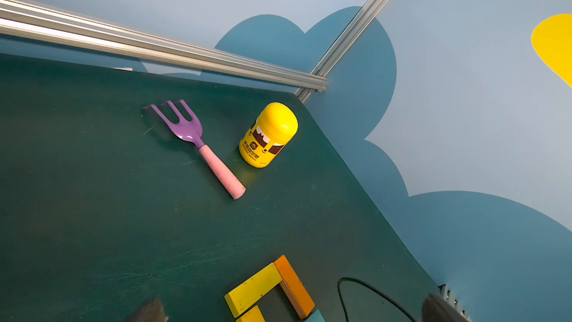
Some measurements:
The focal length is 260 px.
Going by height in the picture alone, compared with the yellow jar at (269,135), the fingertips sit lower.
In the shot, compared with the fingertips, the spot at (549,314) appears lower.
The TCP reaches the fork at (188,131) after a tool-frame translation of 170 mm to the left, 81 mm down and 328 mm forward.
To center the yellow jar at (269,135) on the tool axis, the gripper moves 40 mm to the left and 98 mm down.
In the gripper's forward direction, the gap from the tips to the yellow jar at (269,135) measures 349 mm.
